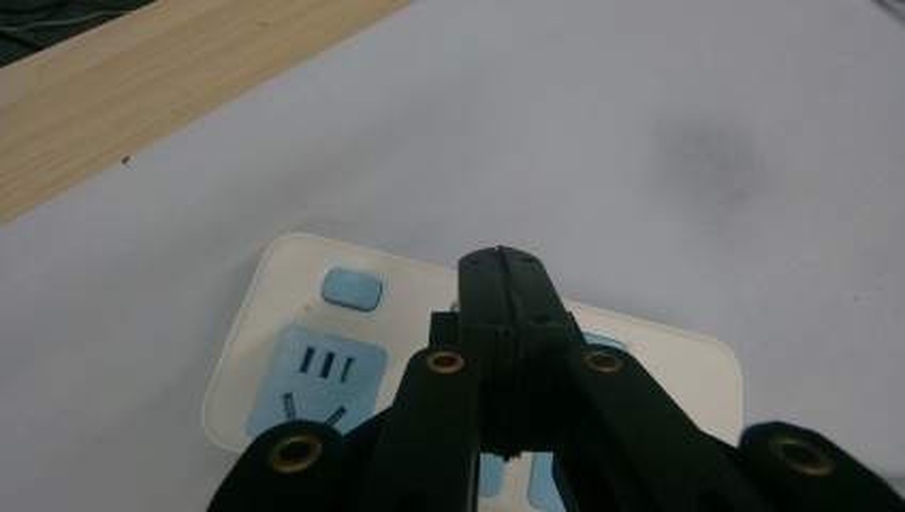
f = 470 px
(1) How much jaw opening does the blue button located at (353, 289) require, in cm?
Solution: ~1.1 centimeters.
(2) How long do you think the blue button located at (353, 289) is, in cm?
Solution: ~1.9 centimeters.
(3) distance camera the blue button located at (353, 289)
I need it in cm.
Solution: ~15.1 centimeters.
